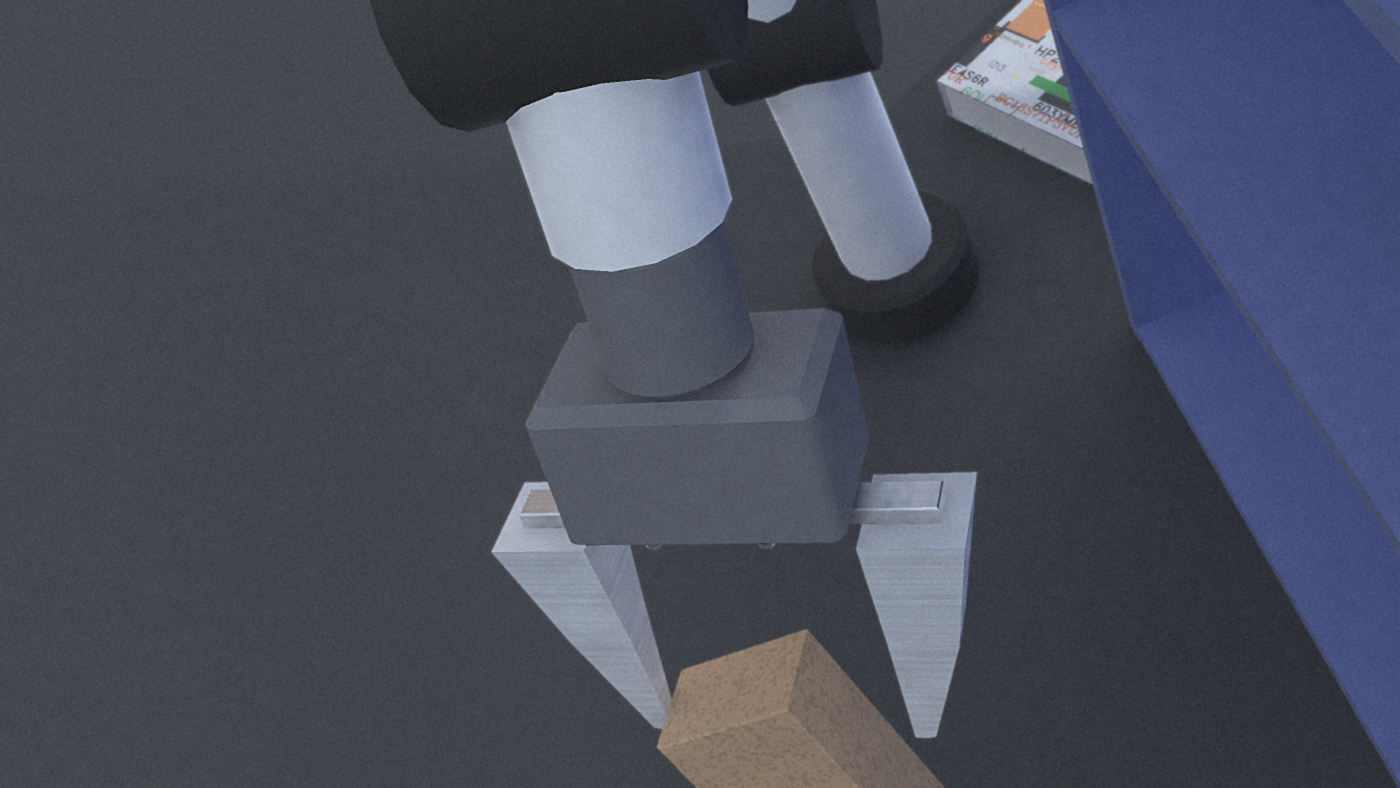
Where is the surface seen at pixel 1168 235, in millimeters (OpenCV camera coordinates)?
(214, -72, 720)

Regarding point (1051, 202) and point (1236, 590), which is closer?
point (1236, 590)

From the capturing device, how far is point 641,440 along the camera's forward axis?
0.422 metres

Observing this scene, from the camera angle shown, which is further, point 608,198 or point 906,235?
point 906,235

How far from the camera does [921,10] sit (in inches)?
38.29

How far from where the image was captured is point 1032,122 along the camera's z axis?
841 millimetres

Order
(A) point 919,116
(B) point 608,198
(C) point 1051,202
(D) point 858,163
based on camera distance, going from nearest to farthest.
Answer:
(B) point 608,198 < (D) point 858,163 < (C) point 1051,202 < (A) point 919,116

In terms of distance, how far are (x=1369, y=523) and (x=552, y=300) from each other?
477 mm

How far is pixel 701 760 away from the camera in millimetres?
515

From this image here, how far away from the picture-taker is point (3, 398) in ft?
3.584

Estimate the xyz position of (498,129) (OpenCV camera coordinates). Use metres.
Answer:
(-0.136, -0.178, 1.062)

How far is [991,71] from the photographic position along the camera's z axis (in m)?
0.876

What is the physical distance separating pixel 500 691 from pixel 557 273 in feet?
0.911

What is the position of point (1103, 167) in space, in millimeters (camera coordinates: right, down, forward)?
(174, -98, 680)

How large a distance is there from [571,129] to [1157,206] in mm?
413

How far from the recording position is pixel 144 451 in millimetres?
1002

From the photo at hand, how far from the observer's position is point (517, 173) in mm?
1027

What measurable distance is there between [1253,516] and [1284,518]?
13mm

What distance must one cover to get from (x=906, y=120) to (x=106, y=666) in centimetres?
55.8

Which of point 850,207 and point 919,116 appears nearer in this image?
point 850,207

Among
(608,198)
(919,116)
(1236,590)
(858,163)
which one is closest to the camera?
(608,198)

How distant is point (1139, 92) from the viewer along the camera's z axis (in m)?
0.571

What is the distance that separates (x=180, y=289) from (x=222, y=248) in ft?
0.132
